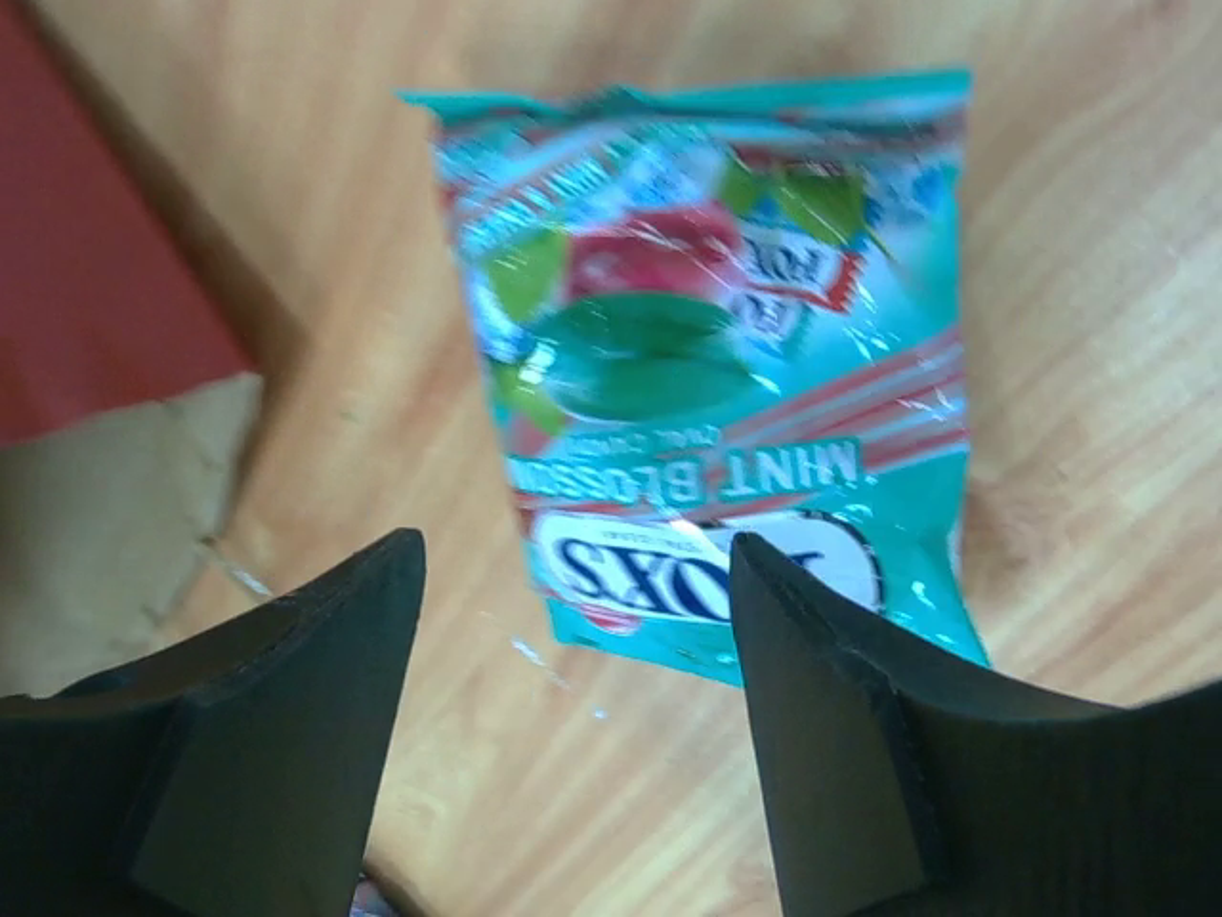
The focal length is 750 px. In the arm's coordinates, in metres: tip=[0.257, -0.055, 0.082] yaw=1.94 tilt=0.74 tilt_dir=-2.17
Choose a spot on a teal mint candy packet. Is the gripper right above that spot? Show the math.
Teal mint candy packet: pixel (711, 276)
Where the gripper would land: (645, 498)
Error right in the image ≈ 0.015 m
Error up in the image ≈ 0.052 m
Image right, in the arm's axes = (cos(yaw), sin(yaw)) = (cos(1.94), sin(1.94)) = (-0.361, 0.933)
Image up, in the arm's axes = (-sin(yaw), cos(yaw)) = (-0.933, -0.361)
Move = error right * image right + error up * image up = 0.015 * (-0.361, 0.933) + 0.052 * (-0.933, -0.361) = (-0.054, -0.005) m
New position = tip + move = (0.257, -0.055) + (-0.054, -0.005) = (0.203, -0.060) m
Distance to move = sqrt((-0.054)^2 + (-0.005)^2) = 0.054 m
Lined up (within 0.02 m)? 0.054 >= 0.02, so no
